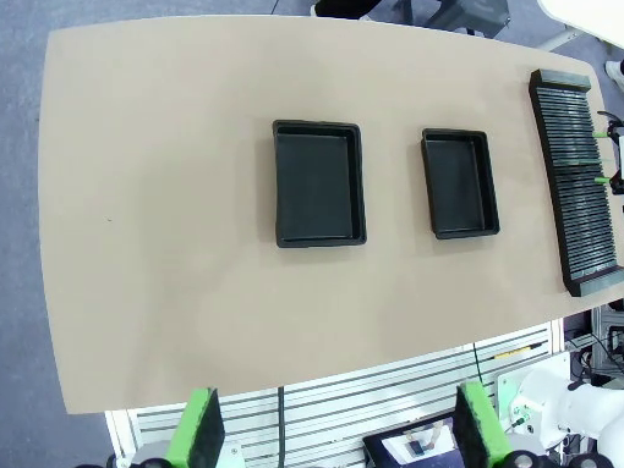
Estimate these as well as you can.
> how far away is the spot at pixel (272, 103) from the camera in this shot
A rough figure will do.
Roughly 67 centimeters from the viewpoint.
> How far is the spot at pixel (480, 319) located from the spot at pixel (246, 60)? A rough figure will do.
Around 60 centimeters, point to point.
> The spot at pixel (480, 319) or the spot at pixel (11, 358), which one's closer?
The spot at pixel (480, 319) is closer.
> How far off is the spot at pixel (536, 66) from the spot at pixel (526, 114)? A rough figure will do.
Close to 13 centimeters.
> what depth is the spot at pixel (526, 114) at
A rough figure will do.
The spot at pixel (526, 114) sits about 82 centimeters away.
